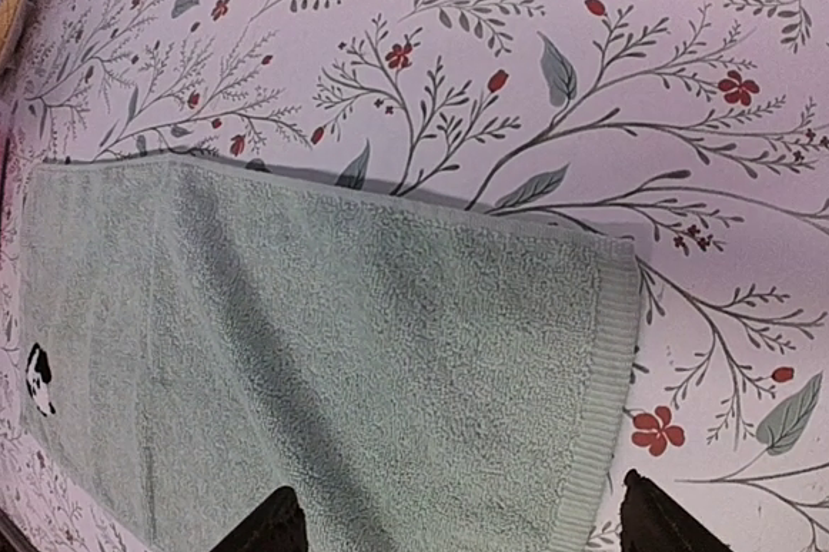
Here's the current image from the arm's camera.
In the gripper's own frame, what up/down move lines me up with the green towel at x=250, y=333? Move 1.4 inches down.
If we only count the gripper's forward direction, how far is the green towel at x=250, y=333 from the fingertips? 4.7 inches more.
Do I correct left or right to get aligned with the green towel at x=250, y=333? It's left for the green towel at x=250, y=333.
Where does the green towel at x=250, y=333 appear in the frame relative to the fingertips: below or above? In the frame, the green towel at x=250, y=333 is above the fingertips.
